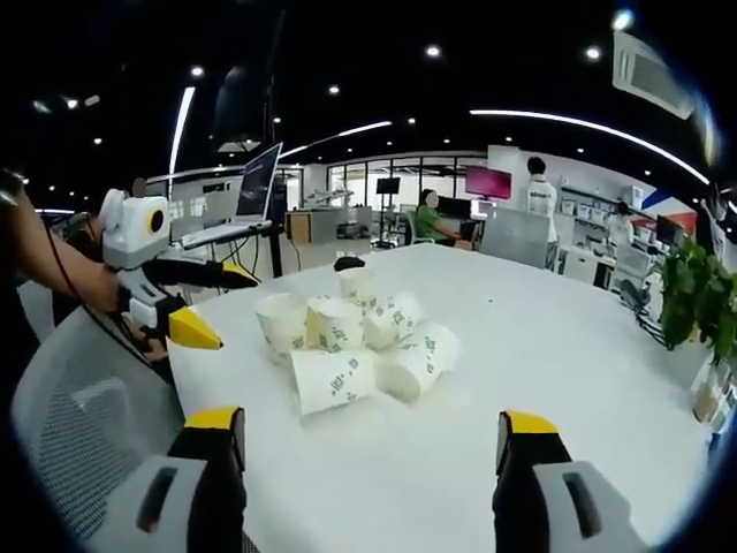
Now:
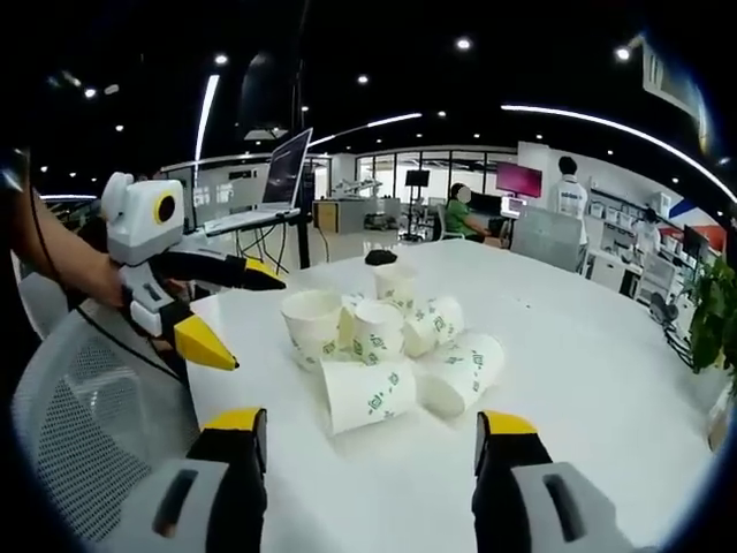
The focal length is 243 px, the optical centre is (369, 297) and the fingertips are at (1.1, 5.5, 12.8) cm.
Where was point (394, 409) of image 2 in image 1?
[356, 391]
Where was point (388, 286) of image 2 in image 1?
[351, 286]
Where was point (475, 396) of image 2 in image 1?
[430, 378]
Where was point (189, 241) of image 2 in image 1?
[172, 251]
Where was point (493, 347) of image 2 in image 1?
[445, 334]
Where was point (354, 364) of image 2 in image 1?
[318, 353]
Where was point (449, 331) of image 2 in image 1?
[408, 324]
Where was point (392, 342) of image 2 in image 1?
[352, 334]
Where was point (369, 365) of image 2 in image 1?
[332, 353]
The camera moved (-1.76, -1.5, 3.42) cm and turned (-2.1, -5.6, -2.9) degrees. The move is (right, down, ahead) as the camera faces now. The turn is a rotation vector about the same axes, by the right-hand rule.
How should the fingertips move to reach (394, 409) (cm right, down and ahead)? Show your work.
Match in image 1: (356, 391)
Lens distortion: too large to triangulate
Depth by eye ≈ 20.4 cm
Right of the camera ≈ 2.3 cm
Down from the camera ≈ 10.2 cm
Offset = (right, down, depth) − fingertips = (2.3, 10.2, 20.4) − (1.1, 5.5, 12.8) = (1.2, 4.7, 7.6) cm
Would closing now pinch that exact spot? no
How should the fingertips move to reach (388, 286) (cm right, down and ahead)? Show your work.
Match in image 1: (351, 286)
Lens distortion: small
With the camera's turn undone = (351, 286) rotated by (2.1, 5.6, 2.9) degrees = (376, 277)
Disparity in x = 376 − 388 = -12 px
Pixels from centre = 376 − 369 = 7 px
Depth = (focal length × move right − pixels from centre × move ahead) ÷ disparity = (243 × (-1.76) − 7 × 3.42) ÷ (-12) = (-427.68 − 23.94) ÷ (-12) = -451.62 ÷ (-12) = 37.6 cm
Right of the camera = (x − centre x) × depth ÷ focal length = (388 − 369) × 37.6 ÷ 243 = 2.9 cm
Down from the camera = (y − centre y) × depth ÷ focal length = (286 − 297) × 37.6 ÷ 243 = -1.7 cm
Offset = (right, down, depth) − fingertips = (2.9, -1.7, 37.6) − (1.1, 5.5, 12.8) = (1.8, -7.2, 24.8) cm
Would closing now pinch that exact spot? no
